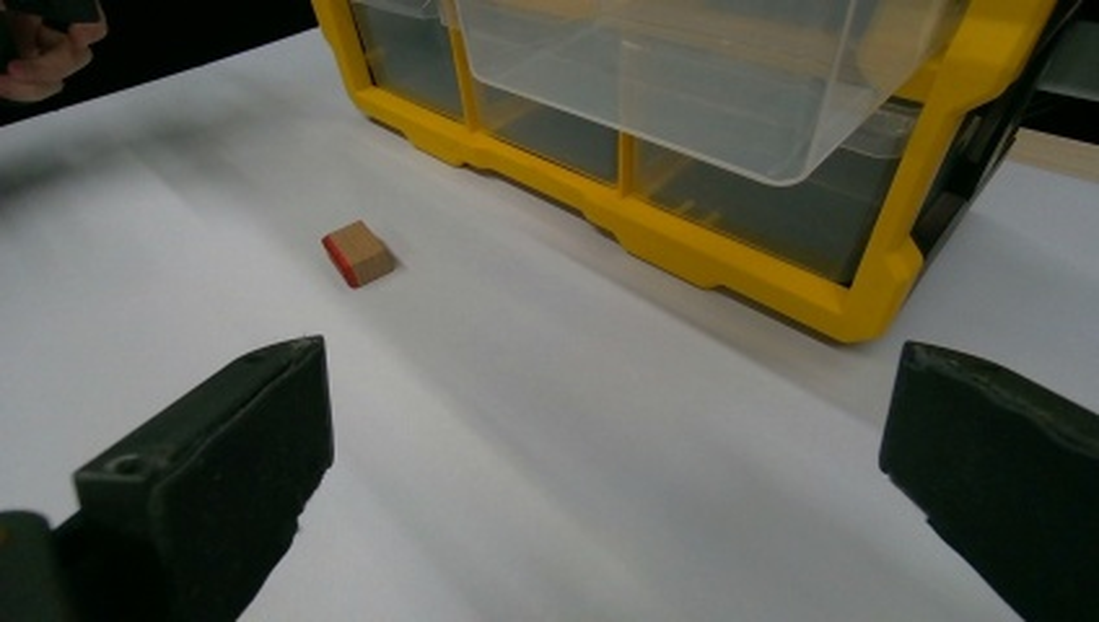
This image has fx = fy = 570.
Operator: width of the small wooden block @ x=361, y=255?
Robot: About 0.028 m across.
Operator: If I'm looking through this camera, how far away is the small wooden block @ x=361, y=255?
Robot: Estimated at 0.295 m.
